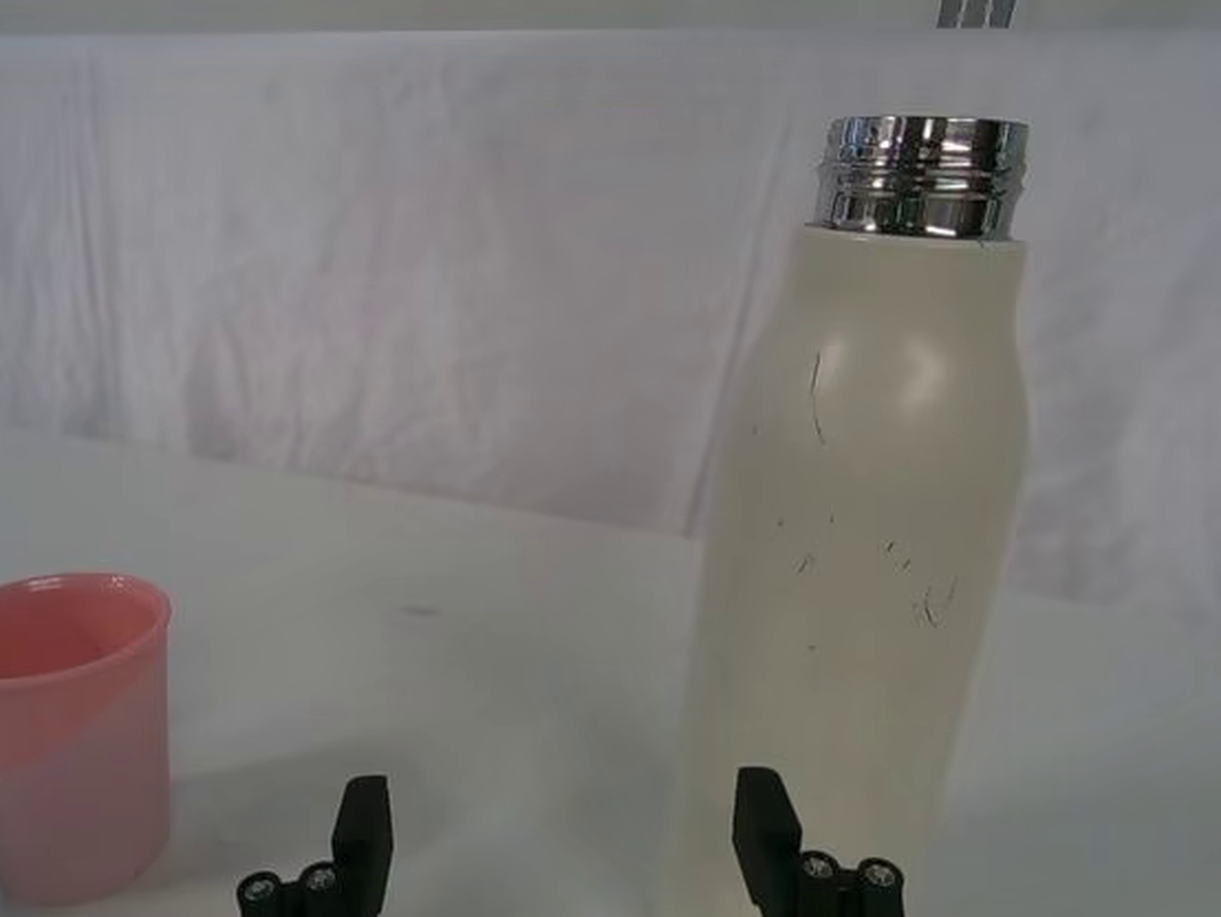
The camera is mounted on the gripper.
how long the cup lid is (centimeters)? Digits only. -> 3.8
What depth does the camera see the cup lid at (centimeters)? Digits only. -> 16.6
Width across the cup lid, please. Report lengths in centimeters. Digits only. -> 2.2
